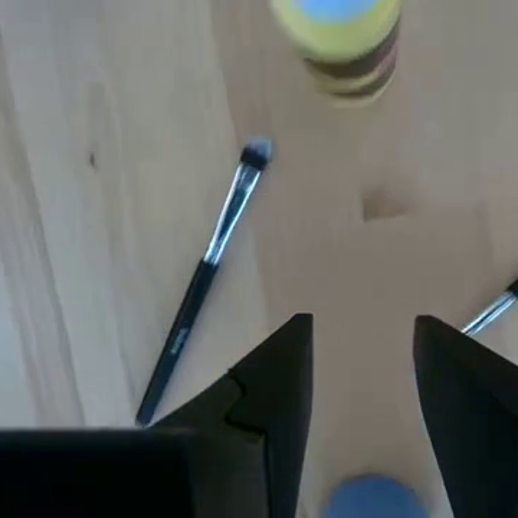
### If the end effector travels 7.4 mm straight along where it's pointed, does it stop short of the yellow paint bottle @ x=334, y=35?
yes

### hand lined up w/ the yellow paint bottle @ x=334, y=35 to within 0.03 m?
no

